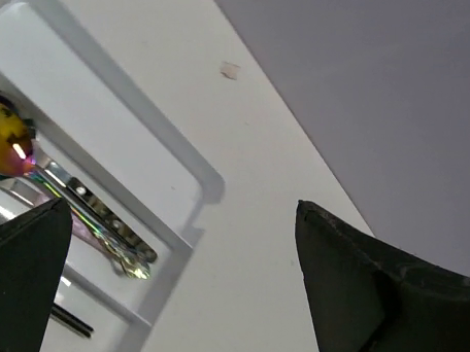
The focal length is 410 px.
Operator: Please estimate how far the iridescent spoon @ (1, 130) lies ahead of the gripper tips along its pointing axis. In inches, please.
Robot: 4.6 inches in the pointing direction.
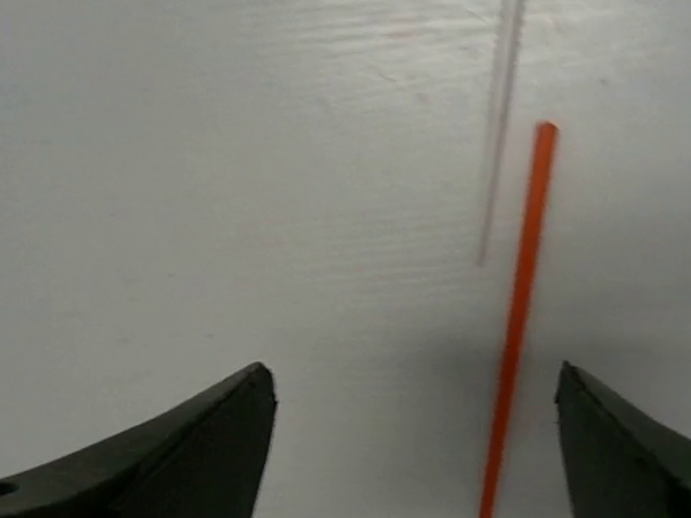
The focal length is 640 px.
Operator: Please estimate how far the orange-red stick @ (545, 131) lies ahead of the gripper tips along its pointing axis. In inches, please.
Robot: 3.9 inches in the pointing direction.
